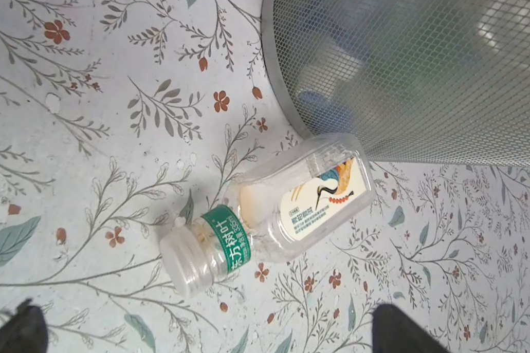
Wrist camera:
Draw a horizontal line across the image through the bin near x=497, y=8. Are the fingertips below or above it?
In the image, the fingertips are below the bin near x=497, y=8.
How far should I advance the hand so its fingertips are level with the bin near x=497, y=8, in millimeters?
About 116mm, forward only.
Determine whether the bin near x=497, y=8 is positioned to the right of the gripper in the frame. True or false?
True.
